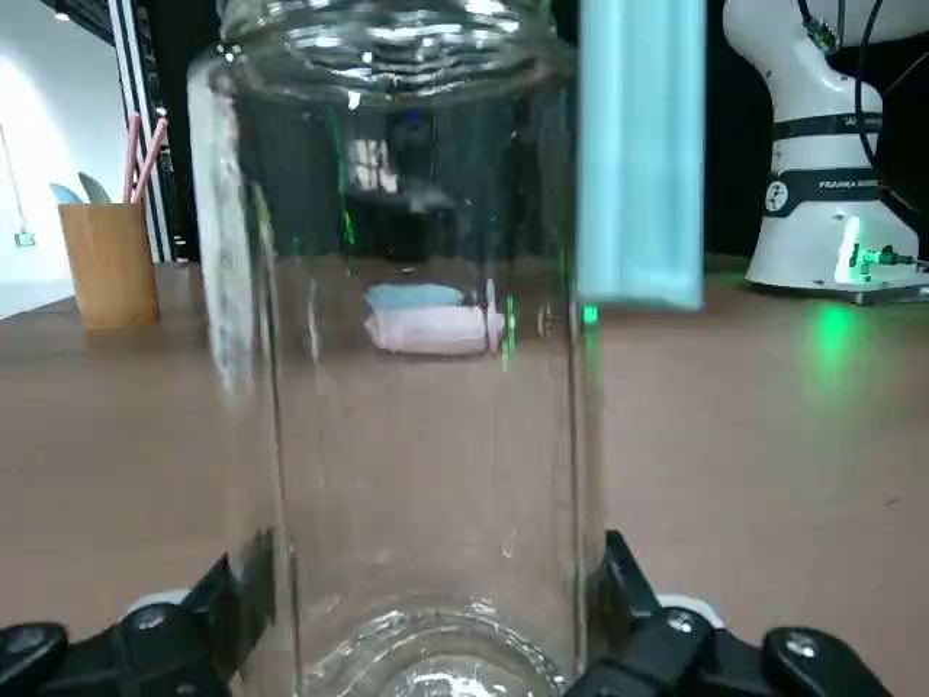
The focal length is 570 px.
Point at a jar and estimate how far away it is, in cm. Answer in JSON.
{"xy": [404, 344], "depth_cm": 10.2}
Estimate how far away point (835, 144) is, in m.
0.637
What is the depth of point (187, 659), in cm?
8.2
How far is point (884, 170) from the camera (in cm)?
65.2
